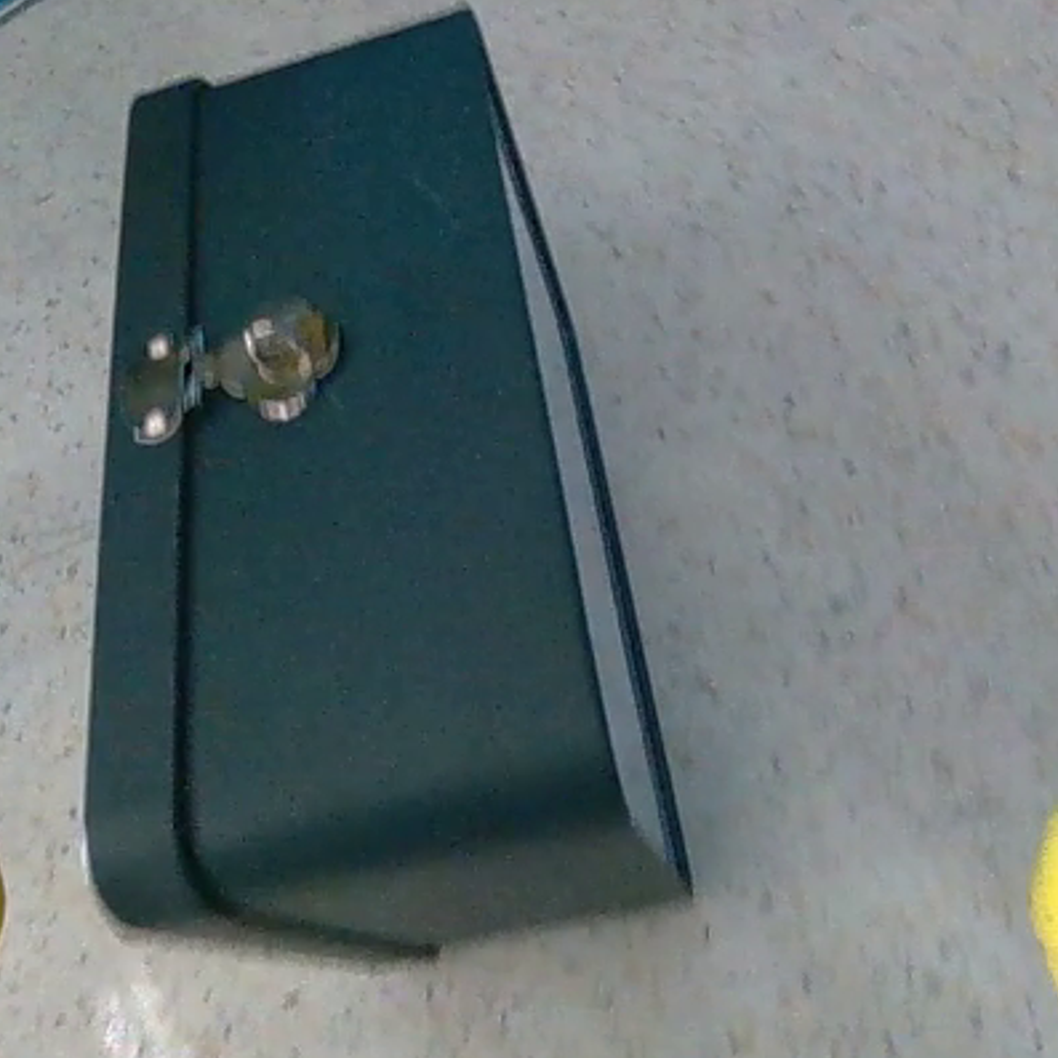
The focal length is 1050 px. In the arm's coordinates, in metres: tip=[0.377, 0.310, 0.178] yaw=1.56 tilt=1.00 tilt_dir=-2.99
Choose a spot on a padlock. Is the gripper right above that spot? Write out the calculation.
Padlock: pixel (275, 353)
Spot straight below the gripper: (693, 979)
Gap right in the picture ≈ -0.049 m
Gap up in the picture ≈ 0.087 m
Picture right, in the arm's axes = (cos(yaw), sin(yaw)) = (cos(1.56), sin(1.56)) = (0.011, 1.000)
Picture up, in the arm's axes = (-sin(yaw), cos(yaw)) = (-1.000, 0.011)
Move = gap right × picture right + gap up × picture up = -0.049 × (0.011, 1.000) + 0.087 × (-1.000, 0.011) = (-0.088, -0.048) m
New position = tip + move = (0.377, 0.310) + (-0.088, -0.048) = (0.289, 0.262) m
Length of the move = √((-0.088)² + (-0.048)²) = 0.100 m
Lined up (within 0.02 m)? 0.100 ≥ 0.02, so no
